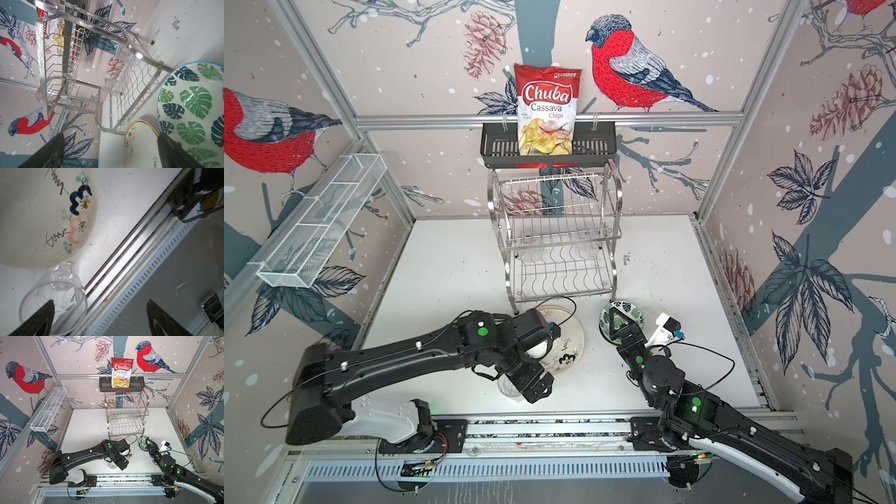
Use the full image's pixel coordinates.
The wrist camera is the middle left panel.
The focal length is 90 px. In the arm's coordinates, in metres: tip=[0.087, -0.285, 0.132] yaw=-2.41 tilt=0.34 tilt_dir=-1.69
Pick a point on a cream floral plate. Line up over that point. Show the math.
Cream floral plate: at (24, 211)
Going straight down, the gripper lands at: (84, 260)
Error right in the image: about -0.091 m
Error up in the image: about 0.091 m
Image right, in the arm's axes = (cos(yaw), sin(yaw)) = (cos(-2.41), sin(-2.41)) = (-0.744, -0.668)
Image up, in the arm's axes = (-sin(yaw), cos(yaw)) = (0.668, -0.744)
Move = error right * image right + error up * image up = -0.091 * (-0.744, -0.668) + 0.091 * (0.668, -0.744) = (0.128, -0.007) m
Target = tip + move = (0.087, -0.285) + (0.128, -0.007) = (0.215, -0.292) m
Distance to move = sqrt(0.128^2 + (-0.007)^2) = 0.128 m
Lined up before moving (within 0.02 m)? 0.128 >= 0.02, so no
